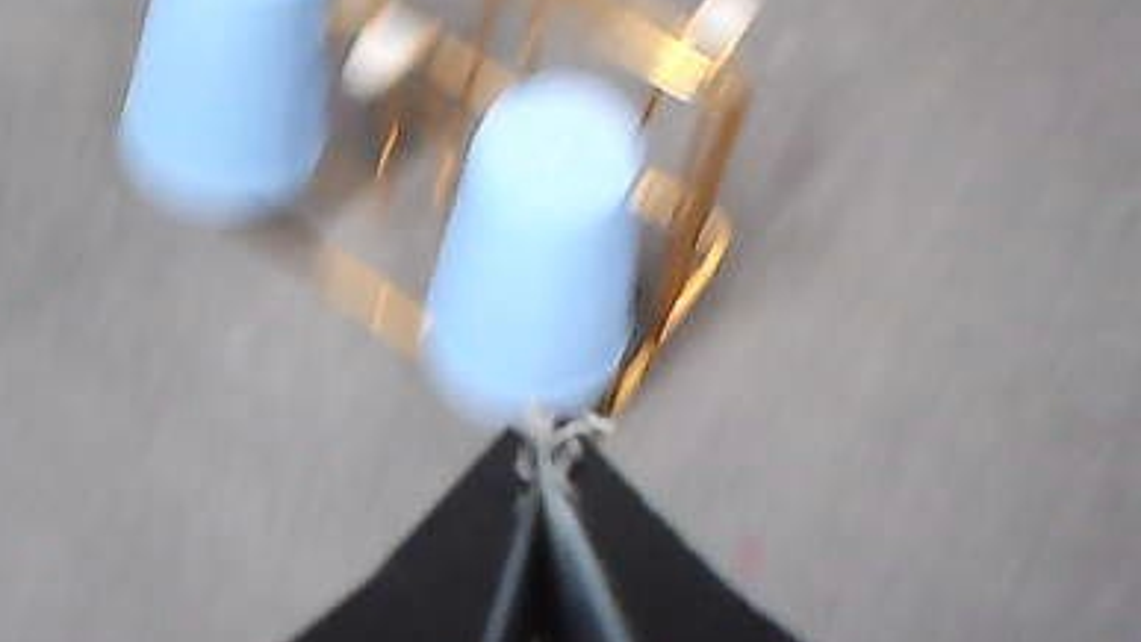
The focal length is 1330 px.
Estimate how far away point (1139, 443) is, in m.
0.572
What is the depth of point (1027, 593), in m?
0.529
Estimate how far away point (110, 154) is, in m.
0.594
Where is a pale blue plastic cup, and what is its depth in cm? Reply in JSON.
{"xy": [225, 104], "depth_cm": 48.5}
